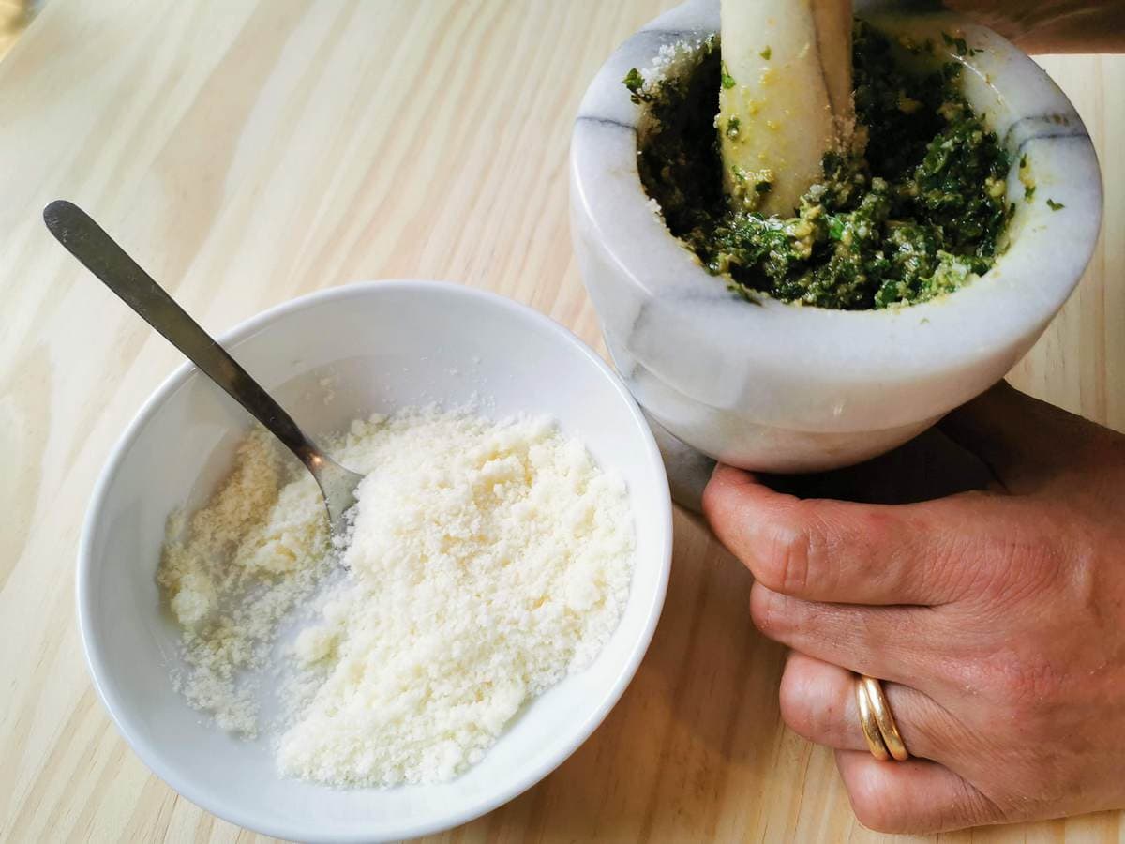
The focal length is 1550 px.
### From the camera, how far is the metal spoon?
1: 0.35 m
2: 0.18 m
1

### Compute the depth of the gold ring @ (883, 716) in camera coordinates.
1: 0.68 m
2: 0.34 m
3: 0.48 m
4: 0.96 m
2

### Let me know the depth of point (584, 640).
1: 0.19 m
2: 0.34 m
2

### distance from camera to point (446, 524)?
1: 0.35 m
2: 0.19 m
1

